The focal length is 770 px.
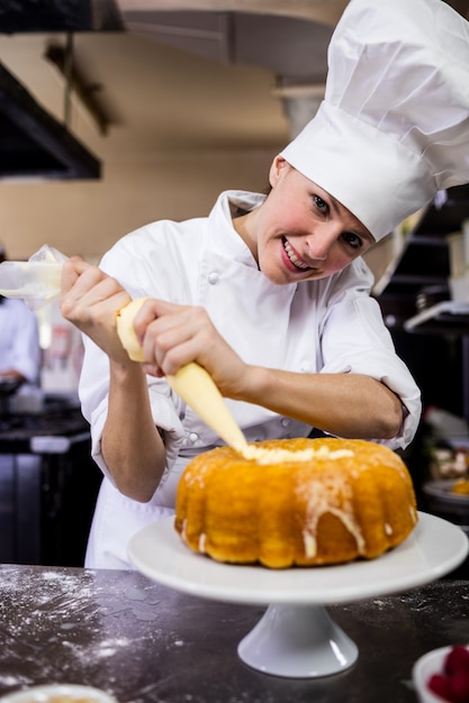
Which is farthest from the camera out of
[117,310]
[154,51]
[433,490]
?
[154,51]

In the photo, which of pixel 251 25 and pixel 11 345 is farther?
pixel 11 345

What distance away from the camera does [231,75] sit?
18.4ft

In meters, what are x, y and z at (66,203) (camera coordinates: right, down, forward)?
(-1.76, -1.55, 8.09)

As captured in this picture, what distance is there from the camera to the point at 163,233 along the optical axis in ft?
4.83

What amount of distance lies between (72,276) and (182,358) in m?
0.28

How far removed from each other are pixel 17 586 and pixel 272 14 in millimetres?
2312

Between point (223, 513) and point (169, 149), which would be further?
point (169, 149)

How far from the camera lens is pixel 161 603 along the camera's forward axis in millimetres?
1120

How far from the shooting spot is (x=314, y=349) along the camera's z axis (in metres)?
1.45

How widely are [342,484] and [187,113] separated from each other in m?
6.20

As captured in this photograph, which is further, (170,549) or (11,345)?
(11,345)

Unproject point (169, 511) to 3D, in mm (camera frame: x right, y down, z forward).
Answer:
(-121, 296, 1424)

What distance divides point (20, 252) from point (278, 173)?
7184 millimetres

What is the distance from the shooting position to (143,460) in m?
1.18

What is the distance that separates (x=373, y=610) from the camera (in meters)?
1.09

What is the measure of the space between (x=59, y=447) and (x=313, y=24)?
78.3 inches

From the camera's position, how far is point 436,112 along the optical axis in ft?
3.94

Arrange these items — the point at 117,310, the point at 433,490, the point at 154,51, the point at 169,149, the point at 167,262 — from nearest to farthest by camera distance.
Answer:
the point at 117,310 < the point at 167,262 < the point at 433,490 < the point at 154,51 < the point at 169,149

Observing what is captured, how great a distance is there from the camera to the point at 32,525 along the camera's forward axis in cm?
313

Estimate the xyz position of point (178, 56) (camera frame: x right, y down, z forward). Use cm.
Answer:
(-38, -200, 523)

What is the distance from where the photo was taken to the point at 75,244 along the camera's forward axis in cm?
803

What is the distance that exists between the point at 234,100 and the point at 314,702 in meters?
5.96
